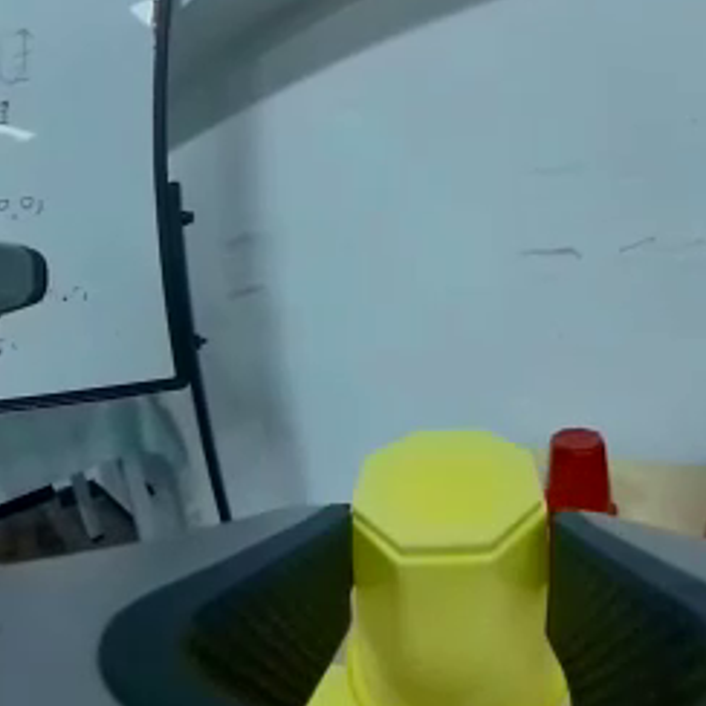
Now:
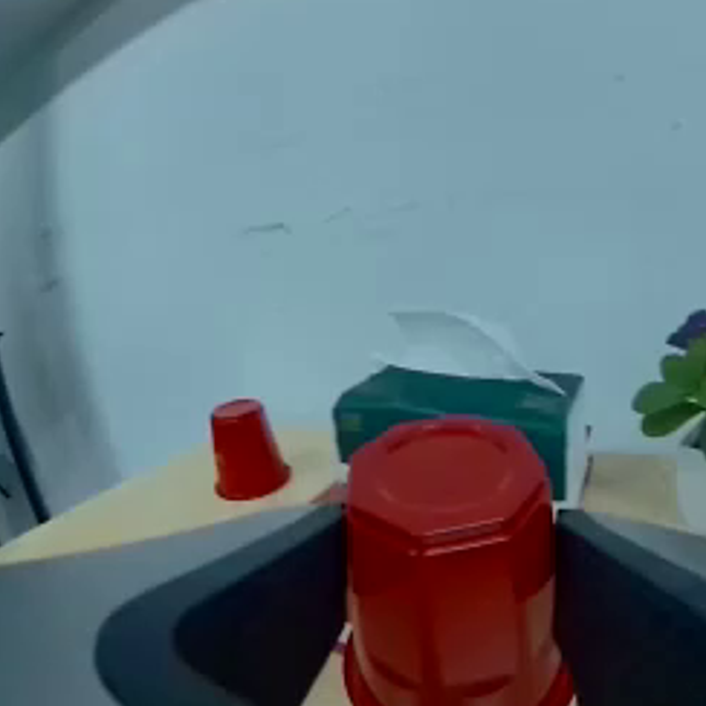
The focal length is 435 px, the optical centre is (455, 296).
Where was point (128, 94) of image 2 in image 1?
[363, 102]
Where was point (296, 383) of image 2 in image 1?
[569, 408]
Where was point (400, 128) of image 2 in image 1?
out of view
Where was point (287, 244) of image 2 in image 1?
[577, 269]
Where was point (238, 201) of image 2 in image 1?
[516, 221]
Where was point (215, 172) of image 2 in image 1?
[485, 190]
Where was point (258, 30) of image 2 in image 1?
[540, 49]
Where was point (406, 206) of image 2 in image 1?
out of view
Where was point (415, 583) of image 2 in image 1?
on the gripper
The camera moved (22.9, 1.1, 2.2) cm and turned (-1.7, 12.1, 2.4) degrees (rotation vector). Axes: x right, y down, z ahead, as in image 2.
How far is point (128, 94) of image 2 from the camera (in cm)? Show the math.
Match in image 1: (363, 102)
Lens distortion: too large to triangulate
Estimated depth ≈ 54.9 cm
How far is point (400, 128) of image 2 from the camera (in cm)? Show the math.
Match in image 1: out of view, so can't triangulate
Estimated depth ≈ 42.7 cm
